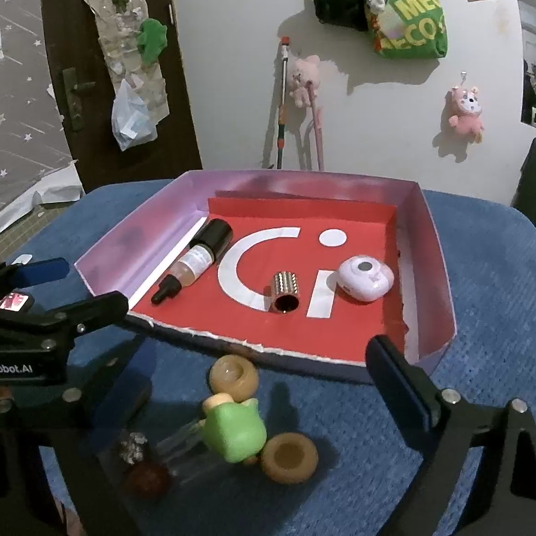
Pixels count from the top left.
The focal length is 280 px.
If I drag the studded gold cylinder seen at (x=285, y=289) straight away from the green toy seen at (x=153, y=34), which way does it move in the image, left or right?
right
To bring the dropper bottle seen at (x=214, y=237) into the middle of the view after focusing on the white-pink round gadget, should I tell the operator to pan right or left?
left
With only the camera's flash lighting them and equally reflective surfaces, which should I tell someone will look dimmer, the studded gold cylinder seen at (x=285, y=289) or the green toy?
the green toy
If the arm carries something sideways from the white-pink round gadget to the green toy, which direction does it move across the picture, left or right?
left
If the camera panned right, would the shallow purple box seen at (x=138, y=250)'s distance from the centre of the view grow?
yes
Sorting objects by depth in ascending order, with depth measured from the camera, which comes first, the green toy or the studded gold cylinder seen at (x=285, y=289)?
the studded gold cylinder
